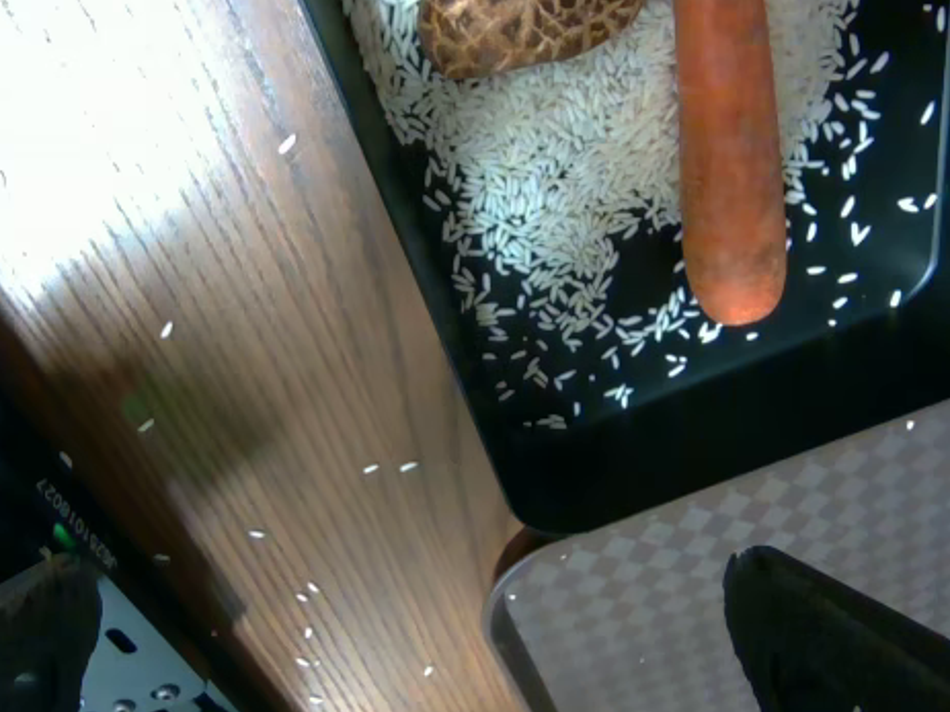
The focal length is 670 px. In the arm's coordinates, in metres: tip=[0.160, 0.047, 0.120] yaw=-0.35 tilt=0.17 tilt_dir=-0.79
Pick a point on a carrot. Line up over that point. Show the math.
Carrot: at (733, 228)
Spot straight below the gripper: (346, 245)
Offset right in the image ~ 0.108 m
Offset up in the image ~ 0.013 m
Image right, in the arm's axes = (cos(yaw), sin(yaw)) = (cos(-0.35), sin(-0.35)) = (0.939, -0.343)
Image up, in the arm's axes = (-sin(yaw), cos(yaw)) = (0.343, 0.939)
Move = offset right * image right + offset up * image up = 0.108 * (0.939, -0.343) + 0.013 * (0.343, 0.939) = (0.106, -0.025) m
Target = tip + move = (0.160, 0.047) + (0.106, -0.025) = (0.266, 0.022) m
Distance to move = sqrt(0.106**2 + (-0.025)**2) = 0.109 m
Lined up to begin with (within 0.02 m)? 0.109 >= 0.02, so no
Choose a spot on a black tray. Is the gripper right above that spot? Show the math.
Black tray: at (784, 390)
Spot straight below the gripper: (346, 245)
Offset right in the image ~ 0.157 m
Offset up in the image ~ -0.058 m
Image right, in the arm's axes = (cos(yaw), sin(yaw)) = (cos(-0.35), sin(-0.35)) = (0.939, -0.343)
Image up, in the arm's axes = (-sin(yaw), cos(yaw)) = (0.343, 0.939)
Move = offset right * image right + offset up * image up = 0.157 * (0.939, -0.343) + (-0.058) * (0.343, 0.939) = (0.128, -0.108) m
Target = tip + move = (0.160, 0.047) + (0.128, -0.108) = (0.288, -0.061) m
Distance to move = sqrt(0.128**2 + (-0.108)**2) = 0.167 m
Lined up (within 0.02 m)? 0.167 >= 0.02, so no
